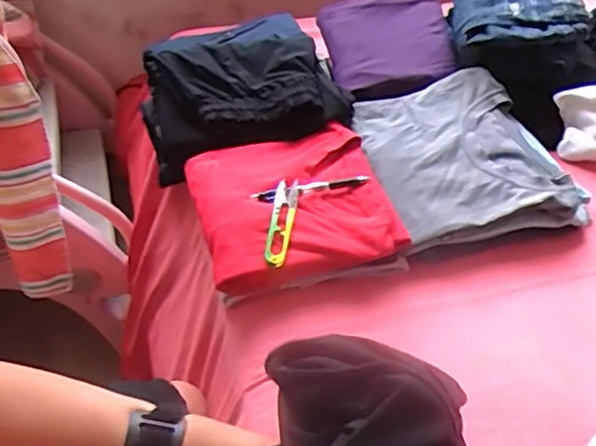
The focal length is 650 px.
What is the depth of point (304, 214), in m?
0.757
